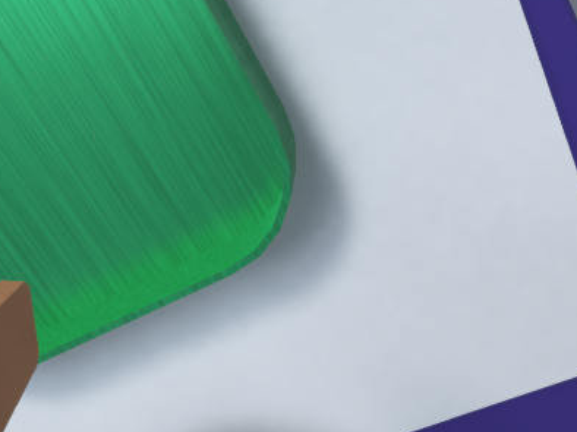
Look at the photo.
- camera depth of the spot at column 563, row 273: 9 in.
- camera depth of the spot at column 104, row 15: 8 in.
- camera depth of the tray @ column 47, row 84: 9 in.
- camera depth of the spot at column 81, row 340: 9 in.
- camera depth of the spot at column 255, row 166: 9 in.
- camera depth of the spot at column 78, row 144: 9 in.
